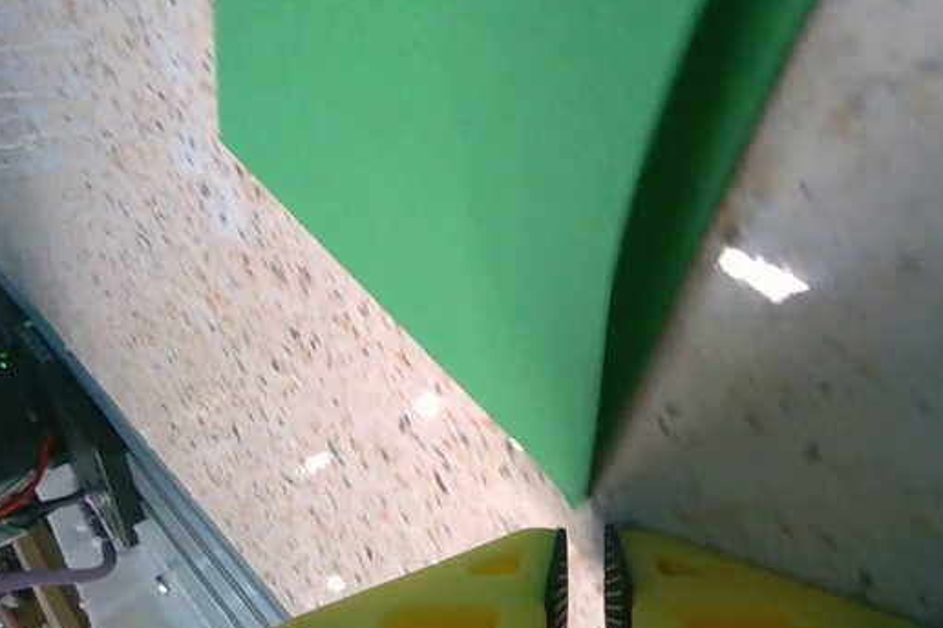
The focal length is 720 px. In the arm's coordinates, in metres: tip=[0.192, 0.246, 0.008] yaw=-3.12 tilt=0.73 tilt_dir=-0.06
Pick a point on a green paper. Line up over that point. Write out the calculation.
Green paper: pixel (497, 62)
Spot straight below the gripper: (604, 548)
Offset right in the image ≈ -0.013 m
Offset up in the image ≈ 0.061 m
Image right, in the arm's axes = (cos(yaw), sin(yaw)) = (cos(-3.12), sin(-3.12)) = (-1.000, -0.022)
Image up, in the arm's axes = (-sin(yaw), cos(yaw)) = (0.022, -1.000)
Move = offset right × image right + offset up × image up = -0.013 × (-1.000, -0.022) + 0.061 × (0.022, -1.000) = (0.014, -0.061) m
Goal = tip + move = (0.192, 0.246) + (0.014, -0.061) = (0.206, 0.185) m
Length of the move = √(0.014² + (-0.061)²) = 0.063 m
Already lined up (within 0.02 m)? 0.063 ≥ 0.02, so no
